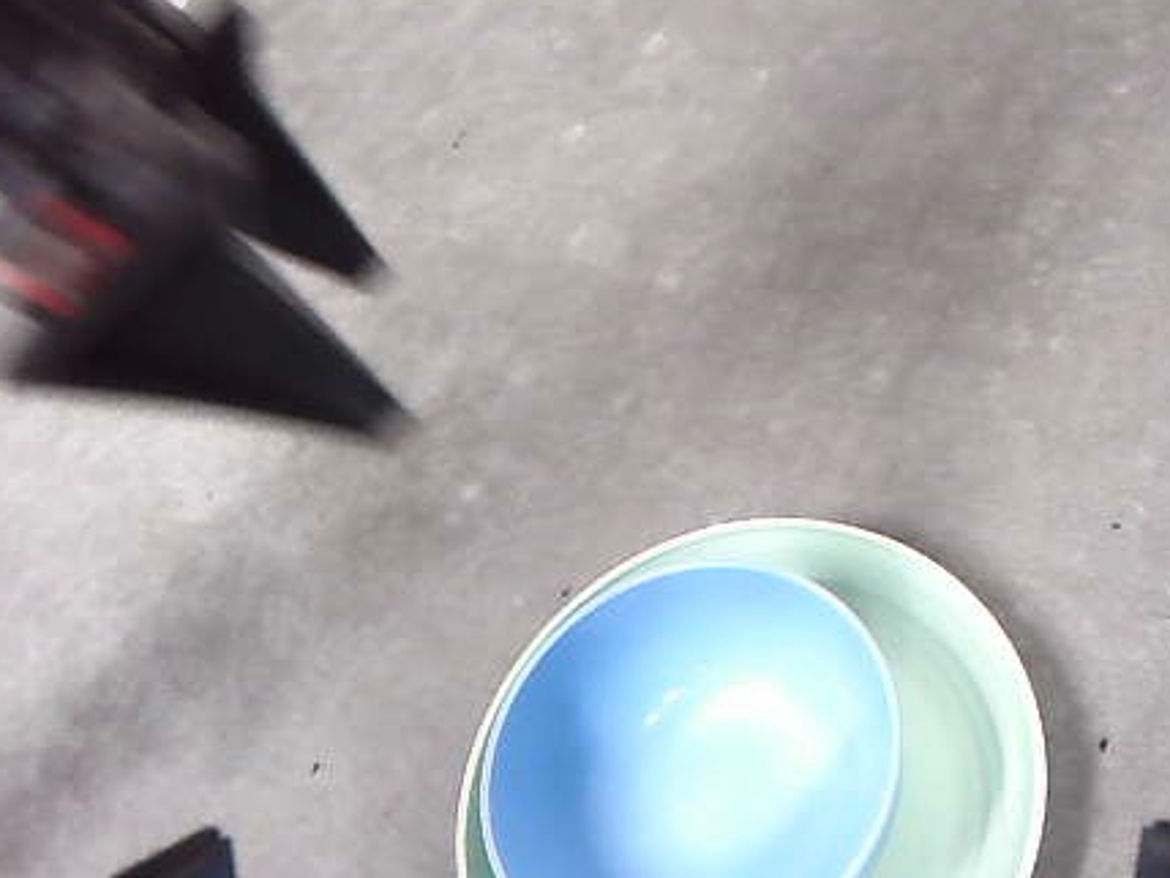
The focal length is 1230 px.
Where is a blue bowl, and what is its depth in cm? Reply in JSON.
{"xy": [696, 748], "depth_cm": 44.1}
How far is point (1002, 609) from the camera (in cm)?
43.3
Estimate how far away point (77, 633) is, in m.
0.58
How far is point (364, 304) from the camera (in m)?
0.65
